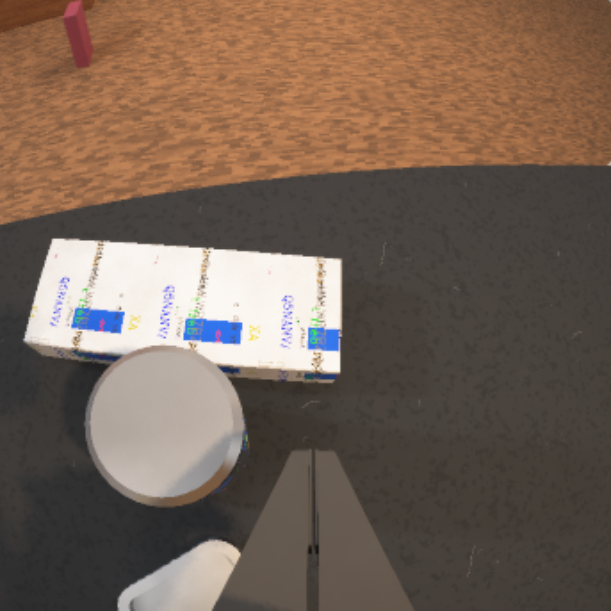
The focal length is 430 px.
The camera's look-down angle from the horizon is 66 degrees.
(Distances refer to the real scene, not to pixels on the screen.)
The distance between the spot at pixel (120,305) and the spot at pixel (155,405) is 13 centimeters.
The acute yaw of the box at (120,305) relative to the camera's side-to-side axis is 2 degrees.
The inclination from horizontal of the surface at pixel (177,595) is 0 degrees.
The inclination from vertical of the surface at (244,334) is 90 degrees.
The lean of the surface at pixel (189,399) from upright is 90 degrees.
